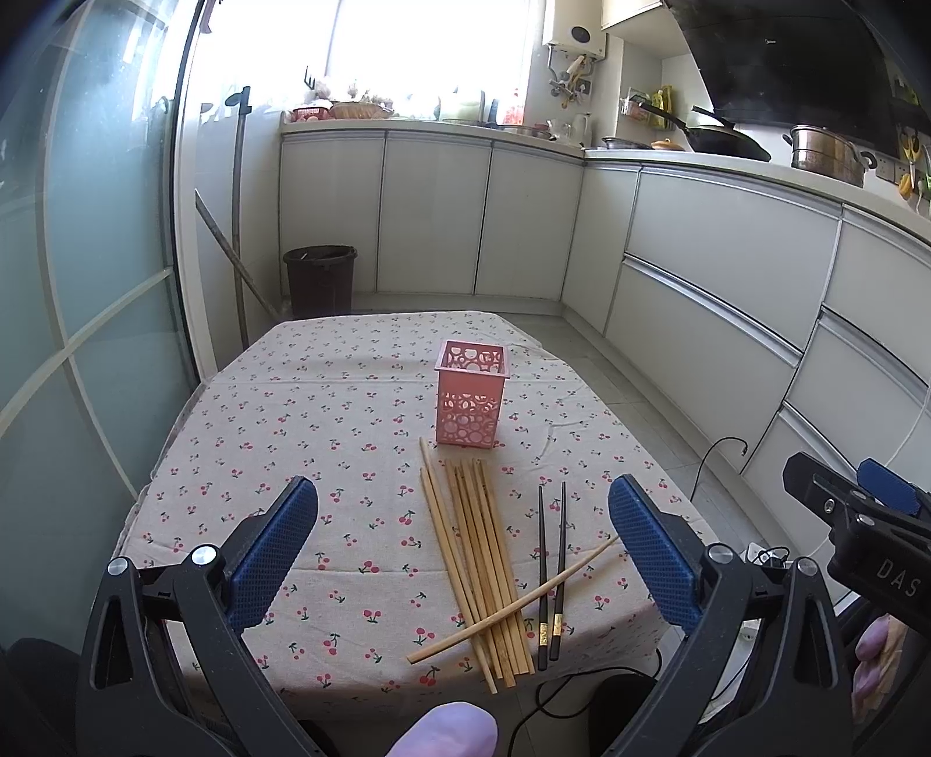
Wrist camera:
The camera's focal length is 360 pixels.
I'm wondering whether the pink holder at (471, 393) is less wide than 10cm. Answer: Yes.
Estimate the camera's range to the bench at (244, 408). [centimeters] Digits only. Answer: 42.2
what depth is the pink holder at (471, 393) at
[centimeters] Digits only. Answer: 37.7
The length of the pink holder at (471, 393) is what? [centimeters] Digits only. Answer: 12.3
